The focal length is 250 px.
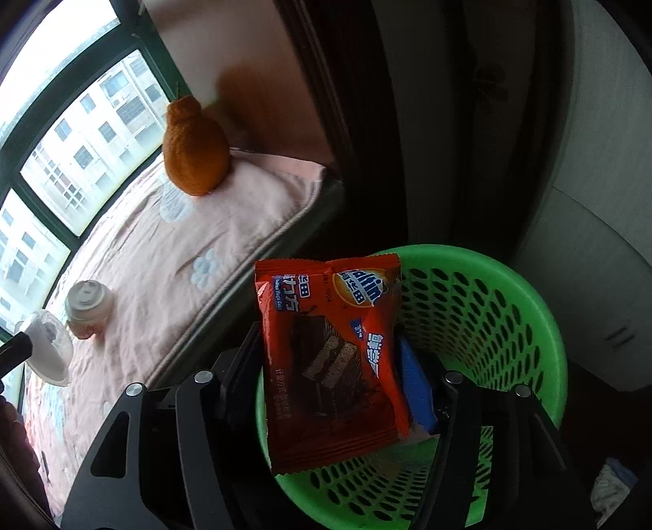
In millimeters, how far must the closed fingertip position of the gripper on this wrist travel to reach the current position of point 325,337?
24

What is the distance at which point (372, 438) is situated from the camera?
88 millimetres

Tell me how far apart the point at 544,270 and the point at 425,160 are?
12.98 inches

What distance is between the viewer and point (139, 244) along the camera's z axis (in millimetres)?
332

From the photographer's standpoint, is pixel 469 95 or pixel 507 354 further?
pixel 469 95

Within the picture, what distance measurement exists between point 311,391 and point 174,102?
363 millimetres

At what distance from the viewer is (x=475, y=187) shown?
487mm

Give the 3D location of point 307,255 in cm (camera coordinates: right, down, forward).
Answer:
(-2.1, -0.9, 26.1)

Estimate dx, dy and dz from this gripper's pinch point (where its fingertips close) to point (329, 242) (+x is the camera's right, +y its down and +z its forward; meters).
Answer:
(0.000, -0.060, 0.151)

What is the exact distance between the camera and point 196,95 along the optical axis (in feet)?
0.999

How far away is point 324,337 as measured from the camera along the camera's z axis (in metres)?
0.106

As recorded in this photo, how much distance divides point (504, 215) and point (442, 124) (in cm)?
28.2

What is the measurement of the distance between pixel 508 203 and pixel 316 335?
559mm

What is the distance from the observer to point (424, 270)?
0.811 ft

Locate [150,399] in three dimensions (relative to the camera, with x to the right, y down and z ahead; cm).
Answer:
(-6.1, 4.7, 6.1)

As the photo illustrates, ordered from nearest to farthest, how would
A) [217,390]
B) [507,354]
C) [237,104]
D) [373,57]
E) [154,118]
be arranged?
[217,390] < [373,57] < [507,354] < [237,104] < [154,118]

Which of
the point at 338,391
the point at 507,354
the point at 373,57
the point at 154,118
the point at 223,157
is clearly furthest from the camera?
the point at 154,118

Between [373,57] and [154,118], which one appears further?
[154,118]

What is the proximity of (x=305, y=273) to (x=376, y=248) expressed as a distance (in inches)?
9.97

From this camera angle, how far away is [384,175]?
26.9 centimetres

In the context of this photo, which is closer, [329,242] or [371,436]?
[371,436]

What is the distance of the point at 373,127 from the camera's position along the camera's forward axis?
21.8 centimetres

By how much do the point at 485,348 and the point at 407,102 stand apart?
1.019 feet

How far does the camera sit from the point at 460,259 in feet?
0.706

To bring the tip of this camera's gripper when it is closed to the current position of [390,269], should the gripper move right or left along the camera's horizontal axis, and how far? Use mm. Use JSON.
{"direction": "right", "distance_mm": 30}

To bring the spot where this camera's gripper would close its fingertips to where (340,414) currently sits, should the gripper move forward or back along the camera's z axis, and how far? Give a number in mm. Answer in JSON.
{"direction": "back", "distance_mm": 38}

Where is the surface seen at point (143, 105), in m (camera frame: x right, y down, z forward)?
(-0.614, -0.523, 0.534)
